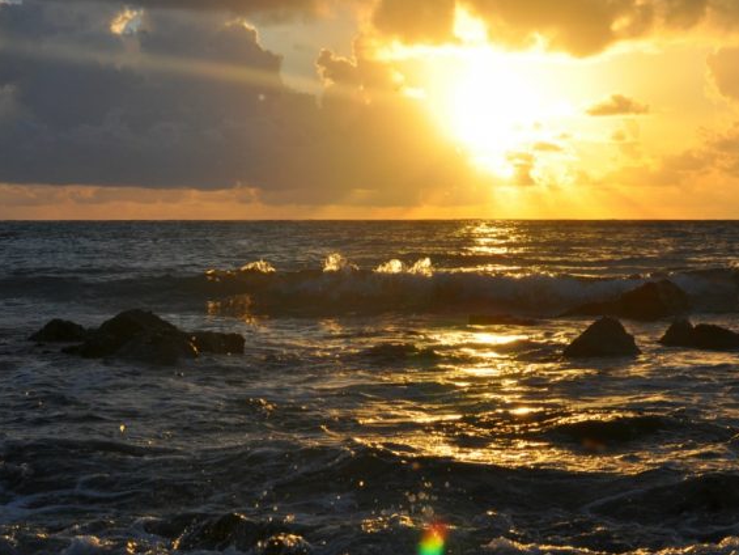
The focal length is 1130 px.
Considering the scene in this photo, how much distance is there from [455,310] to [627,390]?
59.8ft

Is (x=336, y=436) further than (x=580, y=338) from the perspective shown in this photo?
No

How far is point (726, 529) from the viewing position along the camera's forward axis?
9.12 meters

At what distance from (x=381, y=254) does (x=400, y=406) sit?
186ft

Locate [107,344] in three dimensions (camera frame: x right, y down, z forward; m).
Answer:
(-4.85, 1.27, 21.52)

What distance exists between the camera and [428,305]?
36239 mm

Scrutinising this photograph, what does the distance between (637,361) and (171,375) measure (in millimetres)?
7972

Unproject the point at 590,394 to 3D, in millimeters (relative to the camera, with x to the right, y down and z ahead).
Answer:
(3189, 1688, 16151)

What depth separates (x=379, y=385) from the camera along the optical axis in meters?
17.5

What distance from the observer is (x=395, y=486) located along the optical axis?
10.7m

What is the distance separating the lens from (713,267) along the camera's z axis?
47783 millimetres

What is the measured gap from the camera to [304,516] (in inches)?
383

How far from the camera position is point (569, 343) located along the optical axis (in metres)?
22.2

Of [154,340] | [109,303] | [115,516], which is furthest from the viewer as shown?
[109,303]

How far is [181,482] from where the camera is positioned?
11152 millimetres

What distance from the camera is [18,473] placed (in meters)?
11.8

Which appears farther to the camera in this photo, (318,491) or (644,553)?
(318,491)

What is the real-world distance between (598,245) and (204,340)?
196ft

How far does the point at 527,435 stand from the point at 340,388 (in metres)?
4.62

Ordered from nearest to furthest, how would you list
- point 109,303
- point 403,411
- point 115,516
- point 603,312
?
point 115,516 < point 403,411 < point 603,312 < point 109,303

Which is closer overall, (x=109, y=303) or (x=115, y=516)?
(x=115, y=516)

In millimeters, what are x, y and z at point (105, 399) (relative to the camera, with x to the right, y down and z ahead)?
(-3705, 1729, 16232)

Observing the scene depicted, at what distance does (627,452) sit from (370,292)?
26.0 m
